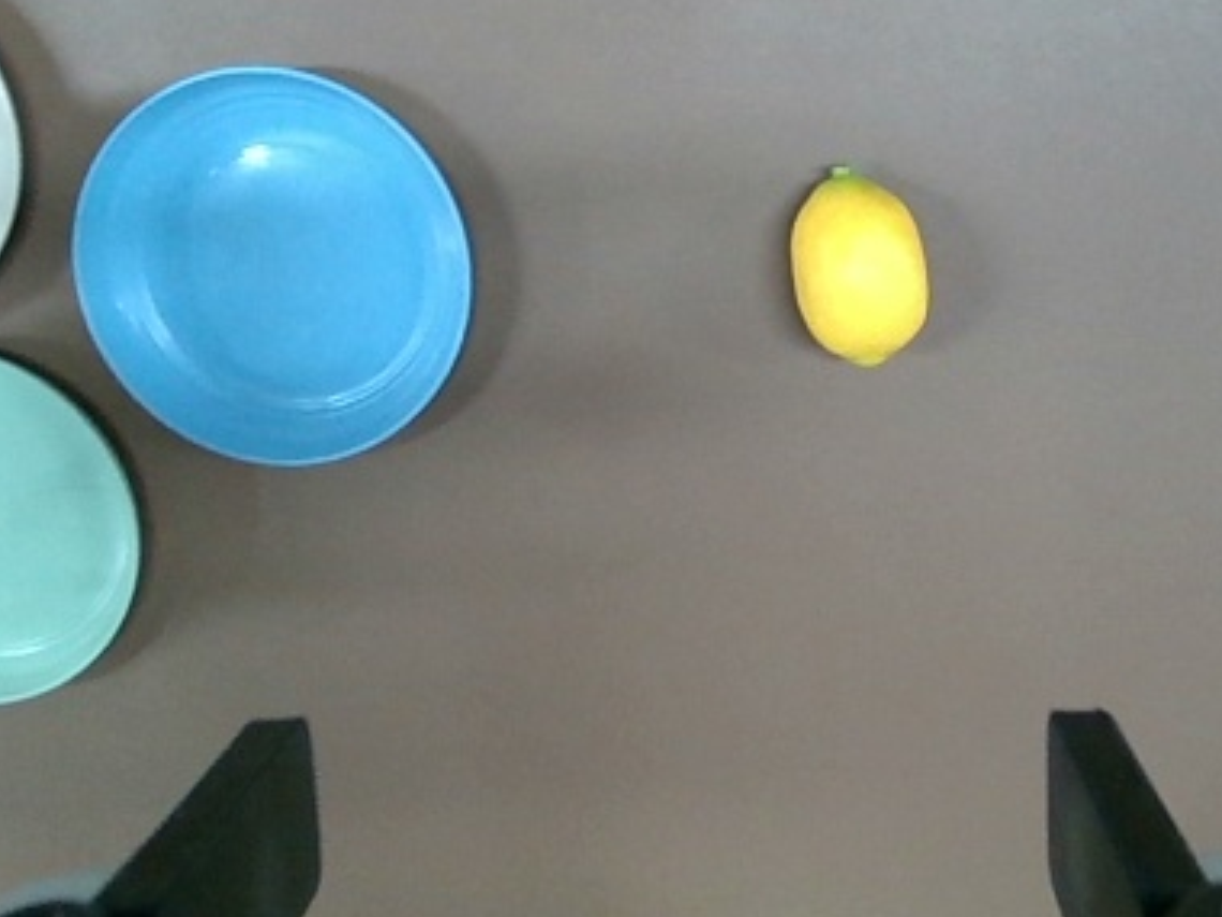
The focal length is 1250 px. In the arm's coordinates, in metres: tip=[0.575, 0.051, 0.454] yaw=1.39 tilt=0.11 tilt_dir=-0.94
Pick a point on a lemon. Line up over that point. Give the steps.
Lemon: at (857, 242)
Going straight down, the gripper lands at: (800, 239)
Error right in the picture ~ 0.025 m
Error up in the picture ~ 0.001 m
Picture right, in the arm's axes = (cos(yaw), sin(yaw)) = (cos(1.39), sin(1.39)) = (0.180, 0.984)
Picture up, in the arm's axes = (-sin(yaw), cos(yaw)) = (-0.984, 0.180)
Move = error right * picture right + error up * picture up = 0.025 * (0.180, 0.984) + 0.001 * (-0.984, 0.180) = (0.004, 0.025) m
New position = tip + move = (0.575, 0.051) + (0.004, 0.025) = (0.579, 0.076) m
Length of the move = sqrt(0.004**2 + 0.025**2) = 0.025 m
Lined up before the move (within 0.02 m)? 0.025 >= 0.02, so no
